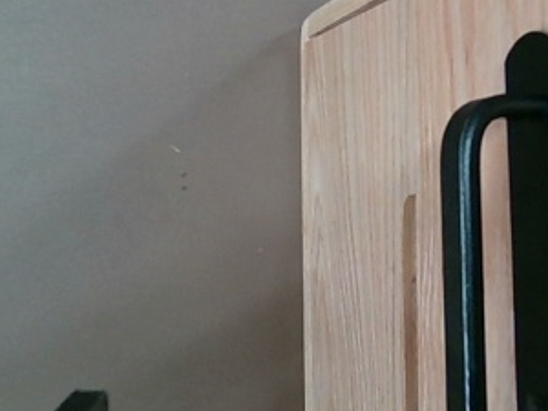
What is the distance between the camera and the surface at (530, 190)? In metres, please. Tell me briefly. The range from the camera to the surface at (530, 190) is 0.21 m.
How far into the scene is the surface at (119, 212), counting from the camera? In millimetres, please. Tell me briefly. In this image, the depth of the surface at (119, 212) is roughly 410 mm.
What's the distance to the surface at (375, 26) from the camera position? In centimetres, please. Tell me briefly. The surface at (375, 26) is at a depth of 32 cm.
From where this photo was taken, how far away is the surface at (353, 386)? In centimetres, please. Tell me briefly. The surface at (353, 386) has a depth from the camera of 36 cm.
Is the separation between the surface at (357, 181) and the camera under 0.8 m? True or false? True.
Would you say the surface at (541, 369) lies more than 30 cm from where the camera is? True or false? False.
